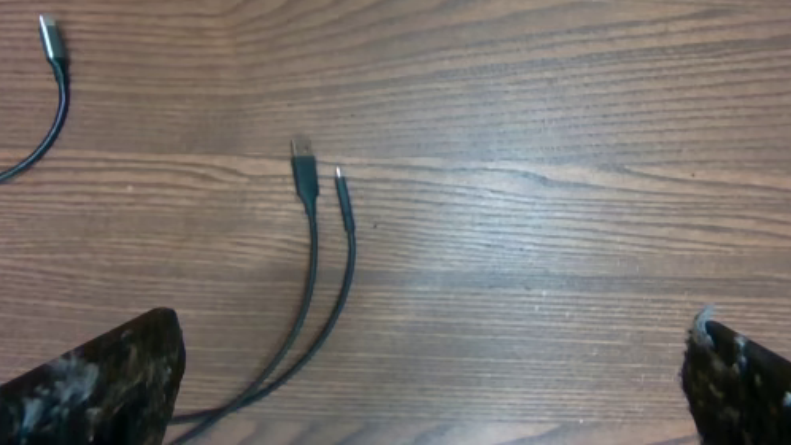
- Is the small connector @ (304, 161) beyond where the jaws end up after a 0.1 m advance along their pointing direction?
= Yes.
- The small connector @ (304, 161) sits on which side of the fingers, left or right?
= left
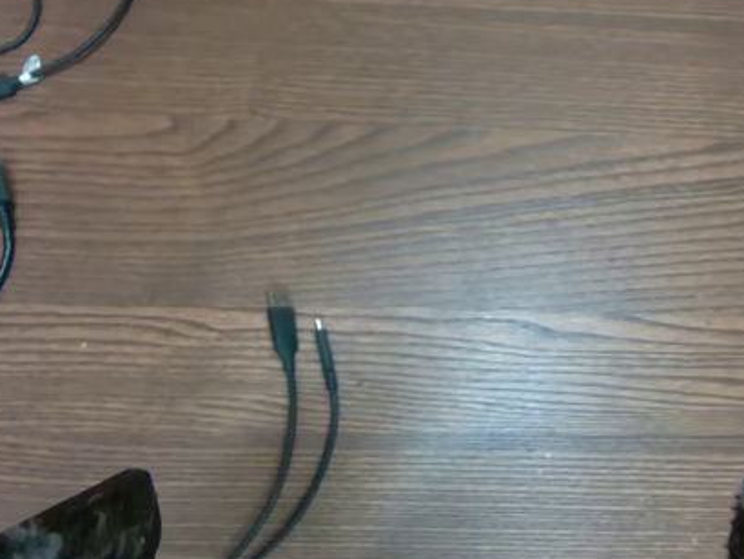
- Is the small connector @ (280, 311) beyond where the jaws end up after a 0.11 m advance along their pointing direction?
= Yes.
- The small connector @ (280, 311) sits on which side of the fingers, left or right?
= left
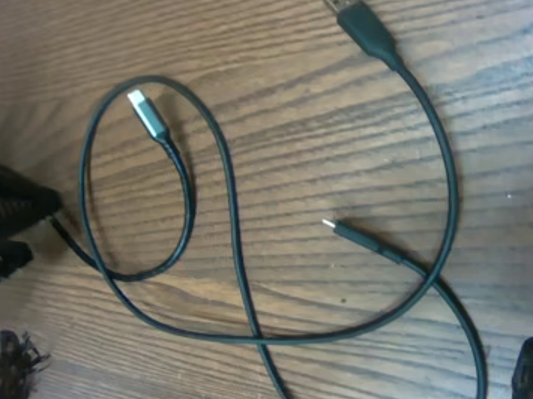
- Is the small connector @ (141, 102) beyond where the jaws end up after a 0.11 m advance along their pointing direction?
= Yes.
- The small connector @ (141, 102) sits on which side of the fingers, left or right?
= left
